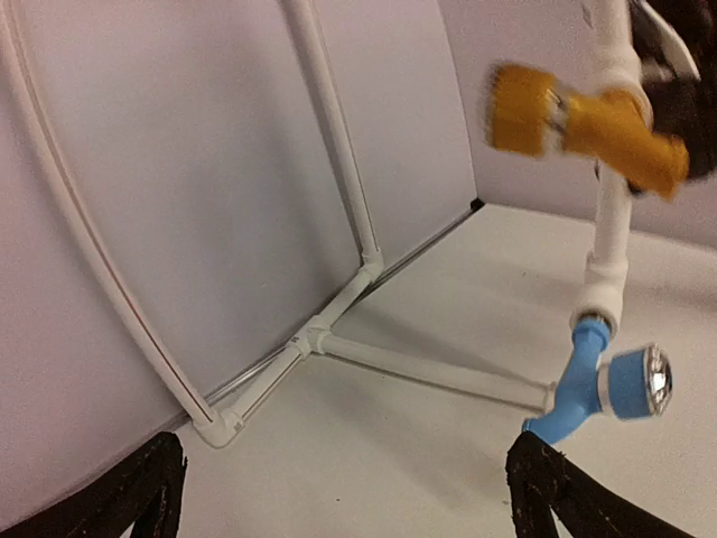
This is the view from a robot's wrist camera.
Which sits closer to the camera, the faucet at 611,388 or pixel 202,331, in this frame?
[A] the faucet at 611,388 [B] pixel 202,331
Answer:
A
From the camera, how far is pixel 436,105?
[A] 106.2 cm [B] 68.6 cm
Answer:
B
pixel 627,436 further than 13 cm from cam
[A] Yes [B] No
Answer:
A
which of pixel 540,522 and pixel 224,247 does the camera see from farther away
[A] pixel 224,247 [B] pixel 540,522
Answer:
A
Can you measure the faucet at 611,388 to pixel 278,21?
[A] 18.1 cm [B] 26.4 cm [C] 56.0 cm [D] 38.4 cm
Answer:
C
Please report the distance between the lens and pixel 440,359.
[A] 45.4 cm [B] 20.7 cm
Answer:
A
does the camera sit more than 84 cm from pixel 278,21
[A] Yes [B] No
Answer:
B
